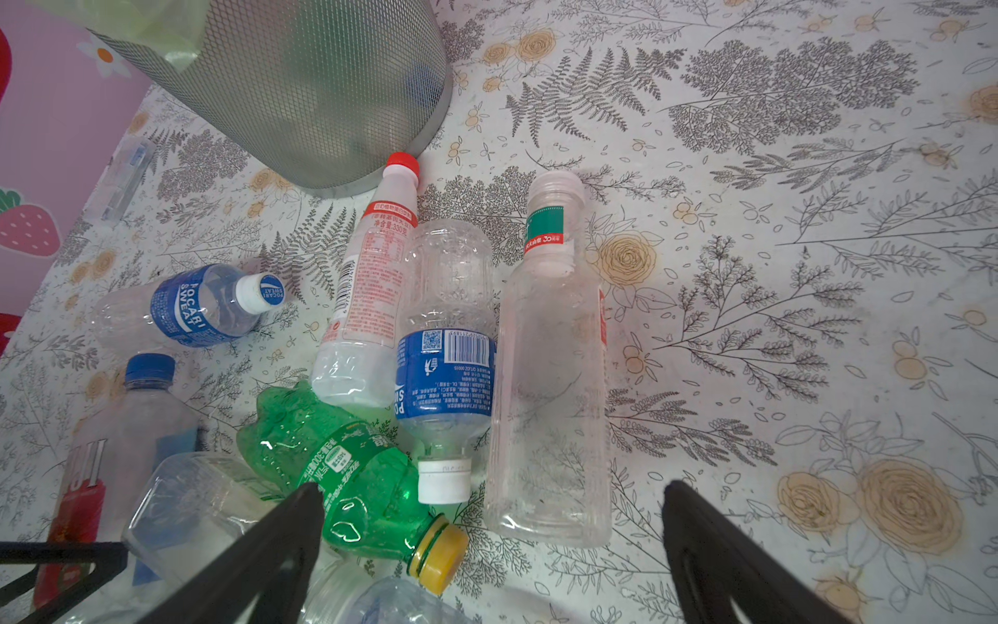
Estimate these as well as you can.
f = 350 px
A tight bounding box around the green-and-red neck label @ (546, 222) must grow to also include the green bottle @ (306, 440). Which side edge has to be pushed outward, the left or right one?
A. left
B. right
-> A.
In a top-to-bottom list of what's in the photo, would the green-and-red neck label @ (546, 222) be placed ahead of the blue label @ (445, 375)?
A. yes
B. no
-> A.
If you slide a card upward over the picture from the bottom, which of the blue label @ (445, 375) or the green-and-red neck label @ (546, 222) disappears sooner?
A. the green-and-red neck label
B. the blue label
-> B.
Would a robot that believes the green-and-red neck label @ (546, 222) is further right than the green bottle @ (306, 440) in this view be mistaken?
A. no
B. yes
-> A.
